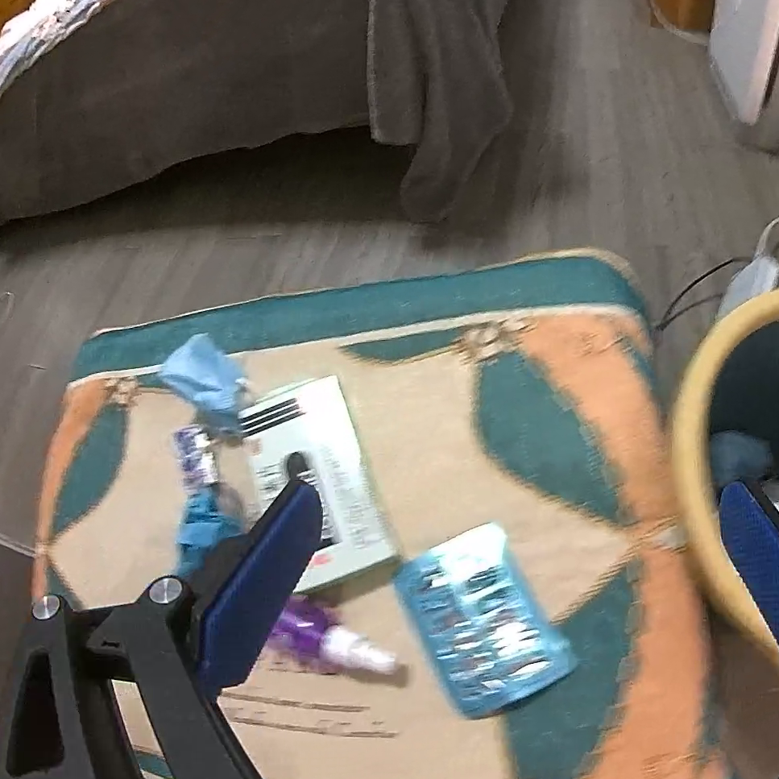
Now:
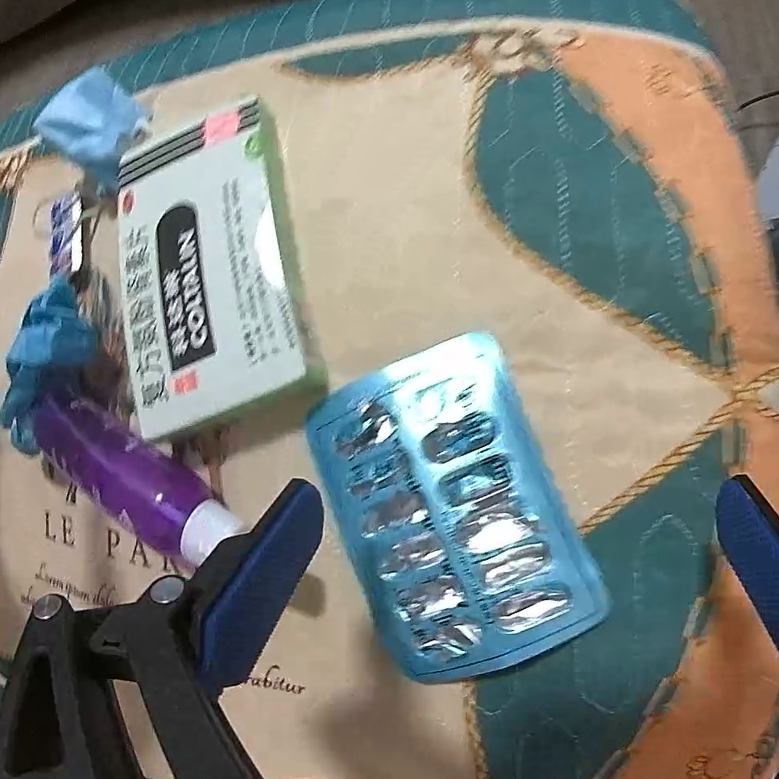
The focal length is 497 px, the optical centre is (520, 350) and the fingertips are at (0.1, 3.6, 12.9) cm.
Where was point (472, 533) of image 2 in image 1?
[493, 629]
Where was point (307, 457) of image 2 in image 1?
[394, 597]
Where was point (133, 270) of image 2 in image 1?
[268, 492]
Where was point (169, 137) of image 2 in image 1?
[277, 402]
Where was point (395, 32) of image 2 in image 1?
[414, 327]
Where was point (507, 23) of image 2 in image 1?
[485, 317]
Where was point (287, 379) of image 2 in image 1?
[383, 556]
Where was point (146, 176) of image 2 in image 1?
[266, 429]
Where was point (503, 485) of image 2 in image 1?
[509, 602]
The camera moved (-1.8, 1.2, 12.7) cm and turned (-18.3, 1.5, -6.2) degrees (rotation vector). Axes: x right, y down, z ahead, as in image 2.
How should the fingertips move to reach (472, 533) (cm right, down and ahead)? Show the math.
Same point in image 1: (493, 629)
Lens distortion: too large to triangulate
Depth by eye ≈ 13.1 cm
Right of the camera ≈ -1.3 cm
Down from the camera ≈ 5.1 cm
Offset = (right, down, depth) - fingertips = (-1.3, 5.1, 13.1) - (0.1, 3.6, 12.9) = (-1.4, 1.5, 0.2) cm
Would closing now pinch that exact spot? maybe
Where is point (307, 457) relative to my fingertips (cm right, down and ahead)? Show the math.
Same point in image 1: (394, 597)
Lens distortion: too large to triangulate
Depth by eye ≈ 14.7 cm
Right of the camera ≈ -6.9 cm
Down from the camera ≈ 3.5 cm
Offset = (right, down, depth) - fingertips = (-6.9, 3.5, 14.7) - (0.1, 3.6, 12.9) = (-7.0, -0.1, 1.8) cm
Would closing now pinch that exact spot? no
